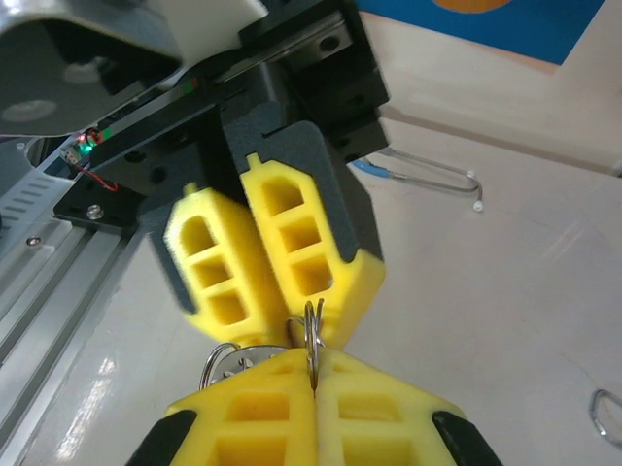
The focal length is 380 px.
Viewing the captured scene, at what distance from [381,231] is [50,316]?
1.000ft

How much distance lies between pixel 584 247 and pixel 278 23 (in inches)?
20.48

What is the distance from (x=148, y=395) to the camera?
9.66 inches

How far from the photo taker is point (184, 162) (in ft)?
0.387

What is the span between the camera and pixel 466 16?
1.821ft

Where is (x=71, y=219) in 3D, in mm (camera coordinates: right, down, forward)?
(-204, -11, 324)

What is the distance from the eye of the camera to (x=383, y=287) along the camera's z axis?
35.6cm

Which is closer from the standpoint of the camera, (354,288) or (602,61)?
(354,288)

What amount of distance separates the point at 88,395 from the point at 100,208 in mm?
161

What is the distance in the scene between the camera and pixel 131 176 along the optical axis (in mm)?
128

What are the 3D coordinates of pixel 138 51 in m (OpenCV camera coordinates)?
(-0.039, -0.041, 0.085)

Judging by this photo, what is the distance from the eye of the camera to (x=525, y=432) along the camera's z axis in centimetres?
28.4

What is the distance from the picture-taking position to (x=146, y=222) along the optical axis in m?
0.117

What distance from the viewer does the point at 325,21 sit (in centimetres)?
10.7

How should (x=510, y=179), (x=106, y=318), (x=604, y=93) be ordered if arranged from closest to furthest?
(x=106, y=318) → (x=510, y=179) → (x=604, y=93)

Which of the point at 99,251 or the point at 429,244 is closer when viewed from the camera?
the point at 99,251

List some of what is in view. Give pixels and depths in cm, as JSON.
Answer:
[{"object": "rail", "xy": [49, 300], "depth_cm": 27.6}]

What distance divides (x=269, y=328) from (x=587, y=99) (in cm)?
73.8
